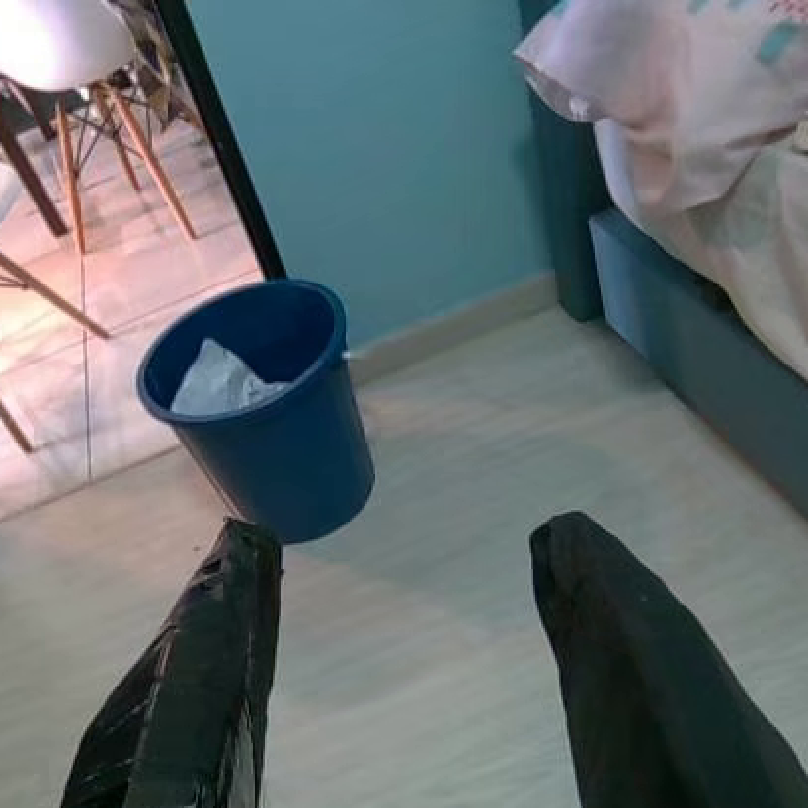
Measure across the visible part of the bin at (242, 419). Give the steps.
Actual span ≈ 22.9 cm
Opposite edges: (176, 432), (353, 399)
Span in the image = √((353 - 176)² + (432 - 399)²) = 180 px
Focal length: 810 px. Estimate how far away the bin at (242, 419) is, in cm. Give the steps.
Depth = focal length · actual span / span in the image = 810 · 22.9 / 180 = 103.0 cm
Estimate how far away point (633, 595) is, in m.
0.082
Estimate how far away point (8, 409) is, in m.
1.567
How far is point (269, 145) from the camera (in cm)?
108.8
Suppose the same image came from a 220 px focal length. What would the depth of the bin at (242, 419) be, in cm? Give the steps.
Depth = focal length · actual span / span in the image = 220 · 22.9 / 180 = 28.0 cm
